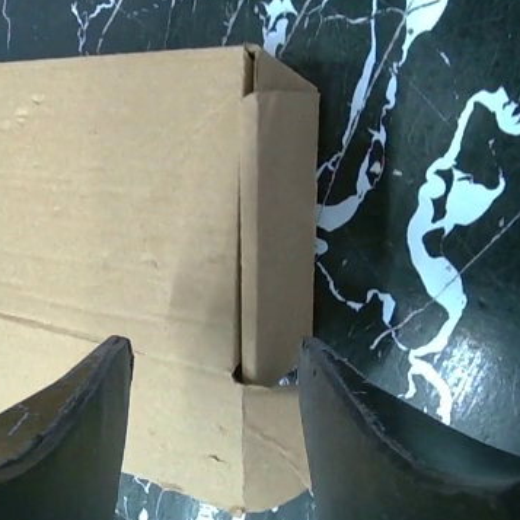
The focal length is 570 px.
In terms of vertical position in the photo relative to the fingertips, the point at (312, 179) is further up.
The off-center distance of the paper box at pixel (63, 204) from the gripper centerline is 49 millimetres to the left.
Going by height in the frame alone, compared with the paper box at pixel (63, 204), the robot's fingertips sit lower.
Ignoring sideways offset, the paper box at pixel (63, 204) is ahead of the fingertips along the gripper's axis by 55 millimetres.
